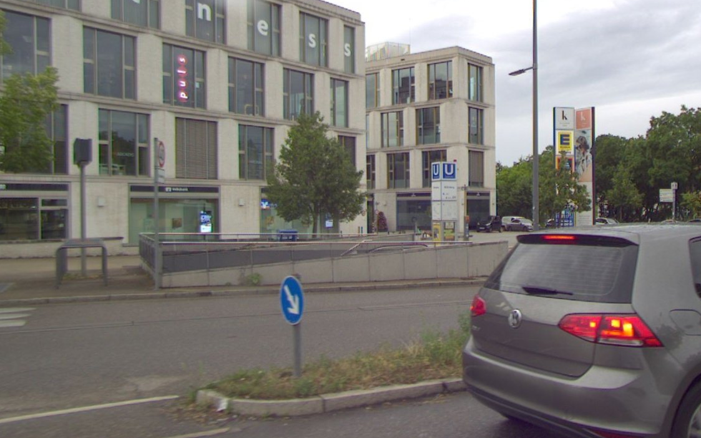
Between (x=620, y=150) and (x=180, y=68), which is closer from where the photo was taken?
(x=180, y=68)

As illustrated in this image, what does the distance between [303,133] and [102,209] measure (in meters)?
11.7

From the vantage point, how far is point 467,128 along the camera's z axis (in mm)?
57321

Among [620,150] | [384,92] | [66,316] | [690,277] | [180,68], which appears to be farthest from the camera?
[620,150]

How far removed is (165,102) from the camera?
35702 mm

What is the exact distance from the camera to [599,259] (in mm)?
3104

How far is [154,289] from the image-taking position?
44.5ft

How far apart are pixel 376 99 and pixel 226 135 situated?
84.2 feet

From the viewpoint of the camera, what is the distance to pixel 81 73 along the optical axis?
1288 inches

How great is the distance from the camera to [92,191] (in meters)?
33.1

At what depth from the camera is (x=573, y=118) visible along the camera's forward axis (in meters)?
46.4

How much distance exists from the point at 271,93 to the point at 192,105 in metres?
5.88

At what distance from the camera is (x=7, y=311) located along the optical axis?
36.7ft

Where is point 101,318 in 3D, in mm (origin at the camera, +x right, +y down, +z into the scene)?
(-3982, 1544, 10558)

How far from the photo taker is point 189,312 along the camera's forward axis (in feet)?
35.9

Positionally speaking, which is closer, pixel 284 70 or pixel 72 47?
pixel 72 47

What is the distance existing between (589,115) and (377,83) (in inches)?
898

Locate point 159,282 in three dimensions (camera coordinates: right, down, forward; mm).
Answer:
(-4116, 1340, 14075)

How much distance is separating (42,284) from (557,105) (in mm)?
39692

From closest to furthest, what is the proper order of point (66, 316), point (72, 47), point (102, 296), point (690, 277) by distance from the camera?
point (690, 277) < point (66, 316) < point (102, 296) < point (72, 47)

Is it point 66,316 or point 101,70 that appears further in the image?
point 101,70

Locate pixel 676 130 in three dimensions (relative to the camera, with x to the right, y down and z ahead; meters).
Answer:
(35.94, -9.34, 63.96)

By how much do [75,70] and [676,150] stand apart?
58.2 m
